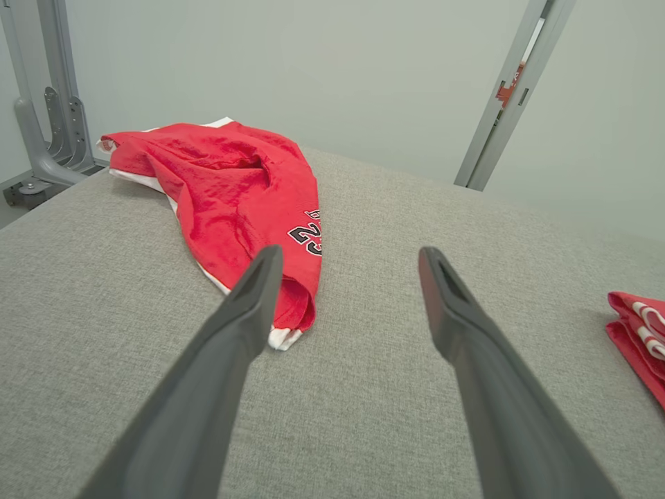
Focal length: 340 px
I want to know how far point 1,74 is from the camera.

roughly 26.6 inches

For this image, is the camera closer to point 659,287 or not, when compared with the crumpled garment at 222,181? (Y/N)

N

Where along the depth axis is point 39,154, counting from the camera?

roughly 31.0 inches

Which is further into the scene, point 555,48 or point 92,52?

point 92,52

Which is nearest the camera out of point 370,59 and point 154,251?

point 154,251

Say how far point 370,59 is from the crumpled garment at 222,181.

roughly 21.3 inches

